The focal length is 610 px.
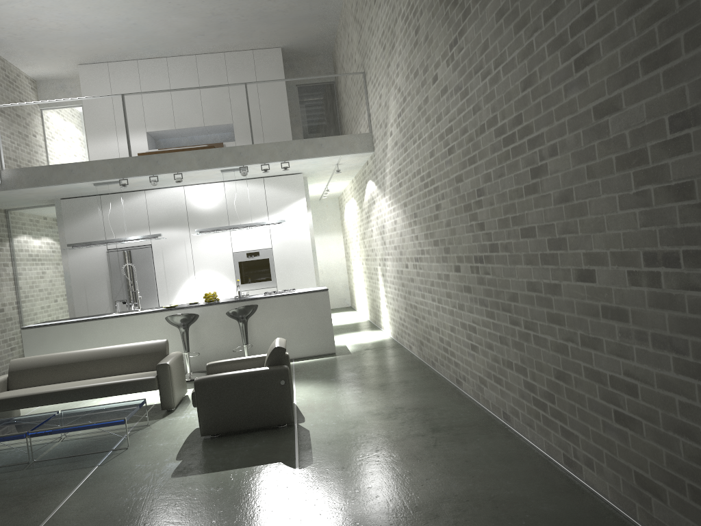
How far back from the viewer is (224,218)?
10.8 m

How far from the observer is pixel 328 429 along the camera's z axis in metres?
5.18

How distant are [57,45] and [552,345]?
1124cm

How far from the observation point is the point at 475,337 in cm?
528

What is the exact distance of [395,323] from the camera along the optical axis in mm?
9529

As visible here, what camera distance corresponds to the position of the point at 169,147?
44.3 ft

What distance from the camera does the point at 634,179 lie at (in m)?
2.63

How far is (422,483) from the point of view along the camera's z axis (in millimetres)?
3755

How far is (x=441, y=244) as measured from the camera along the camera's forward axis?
607cm

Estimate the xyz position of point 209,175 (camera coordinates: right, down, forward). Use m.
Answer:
(-2.31, -1.43, 9.95)

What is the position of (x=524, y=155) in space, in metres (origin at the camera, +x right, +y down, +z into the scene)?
(1.08, -0.66, 3.77)

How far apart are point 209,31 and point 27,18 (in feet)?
10.2

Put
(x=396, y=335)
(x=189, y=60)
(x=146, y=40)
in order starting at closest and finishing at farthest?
(x=396, y=335)
(x=146, y=40)
(x=189, y=60)

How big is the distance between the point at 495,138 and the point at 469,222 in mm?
977

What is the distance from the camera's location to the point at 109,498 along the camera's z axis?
164 inches

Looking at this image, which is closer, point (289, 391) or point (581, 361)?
point (581, 361)

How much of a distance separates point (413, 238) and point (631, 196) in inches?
186

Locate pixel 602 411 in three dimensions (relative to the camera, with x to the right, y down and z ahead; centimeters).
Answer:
(131, 77, 317)

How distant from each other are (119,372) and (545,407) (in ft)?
16.6

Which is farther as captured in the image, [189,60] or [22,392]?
[189,60]

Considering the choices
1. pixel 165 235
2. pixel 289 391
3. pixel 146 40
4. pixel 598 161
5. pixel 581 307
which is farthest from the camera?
pixel 146 40

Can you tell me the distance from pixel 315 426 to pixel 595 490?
259 cm

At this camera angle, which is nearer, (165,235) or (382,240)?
(382,240)
